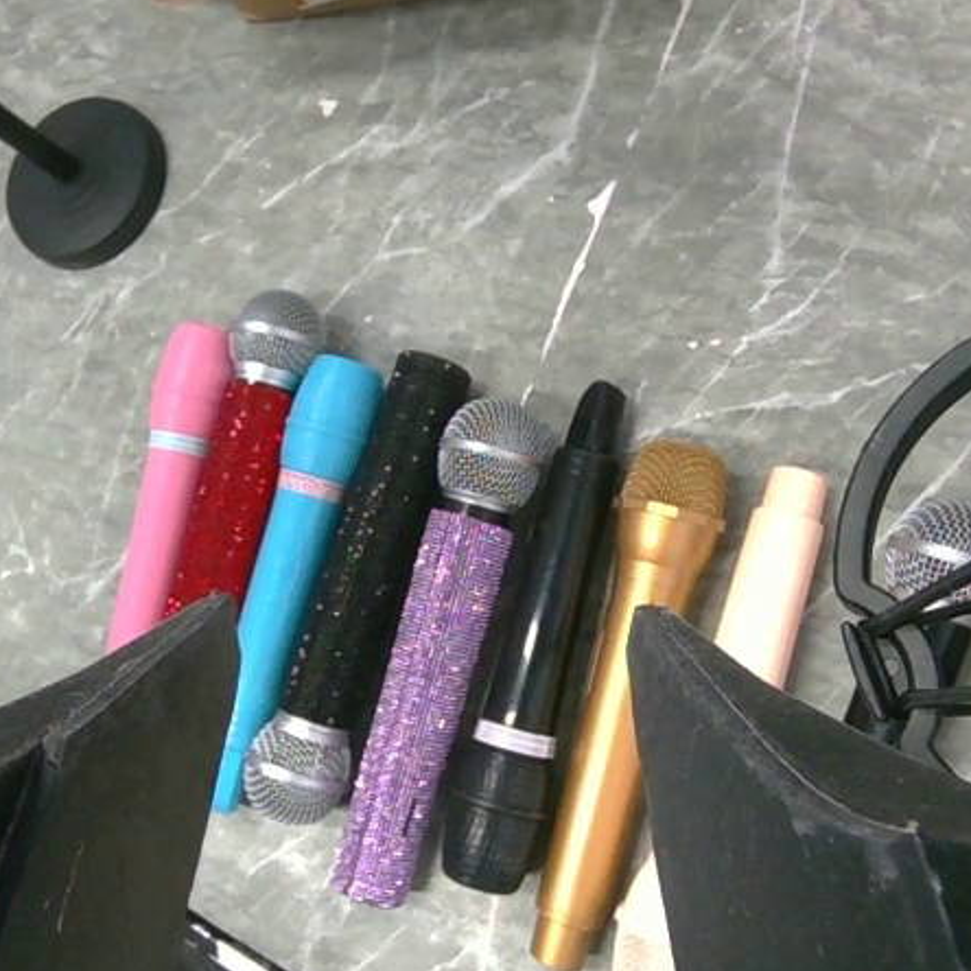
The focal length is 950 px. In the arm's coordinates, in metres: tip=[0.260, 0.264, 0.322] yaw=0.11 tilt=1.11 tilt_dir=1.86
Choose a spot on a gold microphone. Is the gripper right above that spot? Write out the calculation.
Gold microphone: at (670, 508)
Where the gripper would land: (679, 675)
Offset right in the picture ~ 0.005 m
Offset up in the picture ~ 0.069 m
Picture right, in the arm's axes = (cos(yaw), sin(yaw)) = (cos(0.11), sin(0.11)) = (0.994, 0.110)
Picture up, in the arm's axes = (-sin(yaw), cos(yaw)) = (-0.110, 0.994)
Move = offset right * picture right + offset up * picture up = 0.005 * (0.994, 0.110) + 0.069 * (-0.110, 0.994) = (-0.003, 0.069) m
Goal = tip + move = (0.260, 0.264) + (-0.003, 0.069) = (0.257, 0.333) m
Length of the move = sqrt((-0.003)**2 + 0.069**2) = 0.069 m
Lined up (within 0.02 m)? 0.069 >= 0.02, so no
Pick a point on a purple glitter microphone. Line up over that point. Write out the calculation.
Purple glitter microphone: at (497, 442)
Where the gripper would land: (679, 675)
Offset right in the picture ~ -0.071 m
Offset up in the picture ~ 0.103 m
Picture right, in the arm's axes = (cos(yaw), sin(yaw)) = (cos(0.11), sin(0.11)) = (0.994, 0.110)
Picture up, in the arm's axes = (-sin(yaw), cos(yaw)) = (-0.110, 0.994)
Move = offset right * picture right + offset up * picture up = -0.071 * (0.994, 0.110) + 0.103 * (-0.110, 0.994) = (-0.082, 0.095) m
Goal = tip + move = (0.260, 0.264) + (-0.082, 0.095) = (0.178, 0.359) m
Length of the move = sqrt((-0.082)**2 + 0.095**2) = 0.125 m
Lined up to begin with (within 0.02 m)? 0.125 >= 0.02, so no
